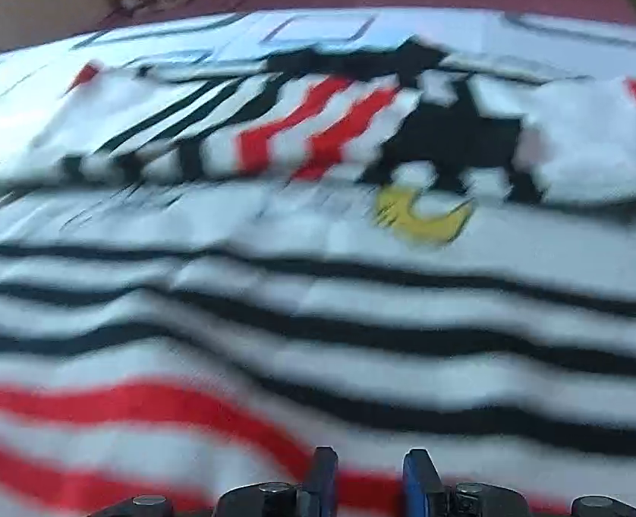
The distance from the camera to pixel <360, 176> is 30.6 centimetres.
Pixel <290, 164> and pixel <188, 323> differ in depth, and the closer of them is pixel <188, 323>.
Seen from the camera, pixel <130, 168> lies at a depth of 33.3 centimetres.
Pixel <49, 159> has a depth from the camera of 36.3 centimetres.
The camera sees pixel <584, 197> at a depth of 26.7 centimetres.
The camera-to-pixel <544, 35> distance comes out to 53.7 centimetres.
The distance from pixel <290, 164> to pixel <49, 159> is 18.0 centimetres.
